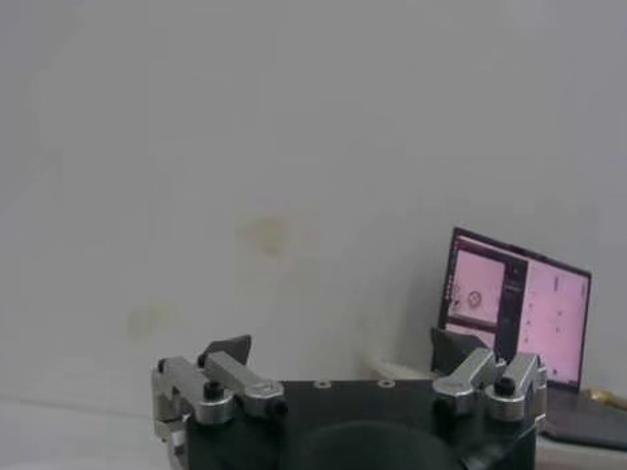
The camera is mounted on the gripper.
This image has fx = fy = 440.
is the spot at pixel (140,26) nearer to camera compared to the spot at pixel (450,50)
yes
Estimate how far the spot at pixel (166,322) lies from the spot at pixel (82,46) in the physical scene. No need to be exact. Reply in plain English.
I get 44 cm.
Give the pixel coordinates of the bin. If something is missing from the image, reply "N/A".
N/A
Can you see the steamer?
no
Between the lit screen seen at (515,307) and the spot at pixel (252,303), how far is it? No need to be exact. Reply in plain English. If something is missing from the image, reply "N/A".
~48 cm
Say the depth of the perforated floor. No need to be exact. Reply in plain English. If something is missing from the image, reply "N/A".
N/A
